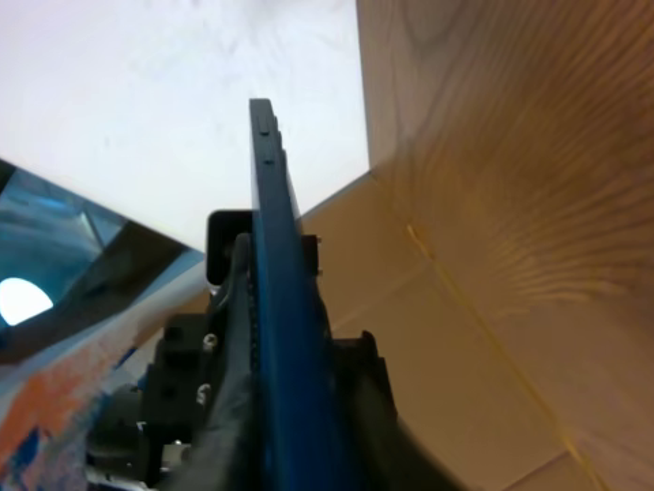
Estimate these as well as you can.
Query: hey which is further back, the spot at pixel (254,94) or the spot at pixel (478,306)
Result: The spot at pixel (478,306)
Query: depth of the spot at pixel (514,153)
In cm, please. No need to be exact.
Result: 35cm
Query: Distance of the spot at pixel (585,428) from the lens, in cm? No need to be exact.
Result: 64cm
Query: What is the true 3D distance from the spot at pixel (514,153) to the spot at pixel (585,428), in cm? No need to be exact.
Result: 48cm
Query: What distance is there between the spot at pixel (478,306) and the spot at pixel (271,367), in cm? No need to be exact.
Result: 73cm
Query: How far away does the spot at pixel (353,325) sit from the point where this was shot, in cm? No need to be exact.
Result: 86cm
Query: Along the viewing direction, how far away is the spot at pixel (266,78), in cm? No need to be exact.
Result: 45cm
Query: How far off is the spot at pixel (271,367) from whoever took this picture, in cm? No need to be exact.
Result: 8cm
